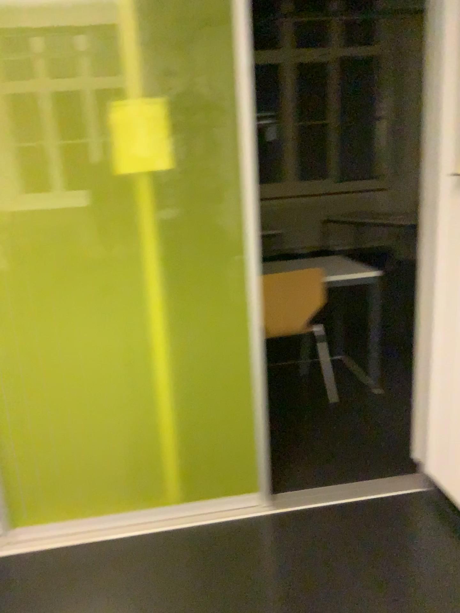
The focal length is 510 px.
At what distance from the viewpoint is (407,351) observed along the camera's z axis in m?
3.58

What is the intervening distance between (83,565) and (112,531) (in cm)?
18

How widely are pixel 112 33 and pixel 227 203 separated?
655 mm

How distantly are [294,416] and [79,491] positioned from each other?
125cm

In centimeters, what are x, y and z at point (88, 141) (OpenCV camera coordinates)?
(-47, -53, 171)

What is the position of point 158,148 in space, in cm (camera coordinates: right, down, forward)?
(-24, -52, 175)

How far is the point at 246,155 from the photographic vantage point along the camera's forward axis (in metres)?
1.79

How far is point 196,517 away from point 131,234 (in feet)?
3.80

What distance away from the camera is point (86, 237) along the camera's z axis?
1.79 metres

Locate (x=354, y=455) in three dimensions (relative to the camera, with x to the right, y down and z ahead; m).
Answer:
(0.59, 0.74, 2.43)

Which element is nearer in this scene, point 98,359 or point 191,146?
point 191,146

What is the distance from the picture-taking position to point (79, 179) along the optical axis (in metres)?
1.74

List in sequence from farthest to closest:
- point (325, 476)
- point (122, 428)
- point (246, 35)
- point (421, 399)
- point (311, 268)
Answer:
point (311, 268)
point (421, 399)
point (325, 476)
point (122, 428)
point (246, 35)

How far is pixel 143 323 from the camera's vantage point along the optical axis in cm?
189

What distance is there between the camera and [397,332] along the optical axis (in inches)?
155

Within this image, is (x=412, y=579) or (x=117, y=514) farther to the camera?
(x=117, y=514)

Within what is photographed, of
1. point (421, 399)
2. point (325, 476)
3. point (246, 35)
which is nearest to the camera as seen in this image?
point (246, 35)

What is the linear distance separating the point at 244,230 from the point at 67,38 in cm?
84

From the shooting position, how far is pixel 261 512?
6.83 feet

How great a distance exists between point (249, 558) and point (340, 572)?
1.05 ft

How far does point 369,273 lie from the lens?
9.50ft

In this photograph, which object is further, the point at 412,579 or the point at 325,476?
the point at 325,476

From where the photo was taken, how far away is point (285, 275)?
8.98 feet
